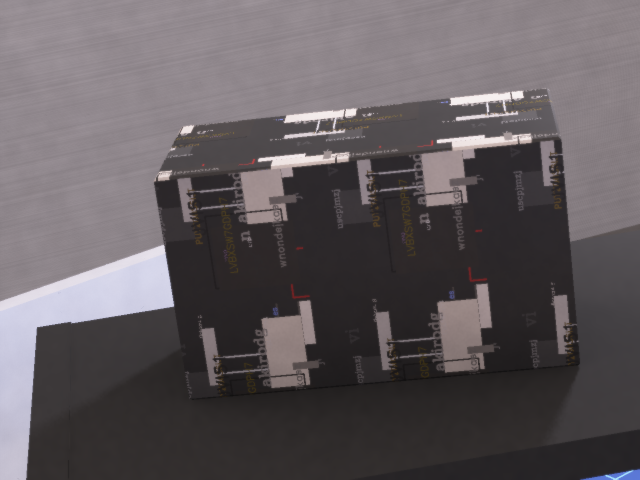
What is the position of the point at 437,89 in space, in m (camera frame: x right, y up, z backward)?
(0.257, 0.330, -3.787)

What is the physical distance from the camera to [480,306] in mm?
538

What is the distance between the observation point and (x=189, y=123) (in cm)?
359.8

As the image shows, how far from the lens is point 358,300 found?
1.773ft

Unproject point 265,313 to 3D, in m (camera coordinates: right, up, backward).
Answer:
(-0.017, -0.023, -0.544)

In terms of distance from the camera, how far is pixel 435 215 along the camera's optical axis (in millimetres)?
529

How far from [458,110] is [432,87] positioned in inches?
127.51

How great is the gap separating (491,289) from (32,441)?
0.151 meters

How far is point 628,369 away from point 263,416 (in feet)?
0.375

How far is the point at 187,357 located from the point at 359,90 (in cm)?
319.2

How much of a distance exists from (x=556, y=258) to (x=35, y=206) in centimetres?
306.3

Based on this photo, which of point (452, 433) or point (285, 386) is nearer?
point (452, 433)

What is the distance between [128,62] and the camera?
3.516 m

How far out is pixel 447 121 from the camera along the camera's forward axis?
21.70 inches

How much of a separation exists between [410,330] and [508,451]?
0.209 feet

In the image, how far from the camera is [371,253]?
1.755 feet

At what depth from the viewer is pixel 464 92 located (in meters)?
3.813

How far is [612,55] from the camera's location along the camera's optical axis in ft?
12.880

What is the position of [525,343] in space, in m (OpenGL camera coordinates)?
(0.064, -0.032, -0.542)
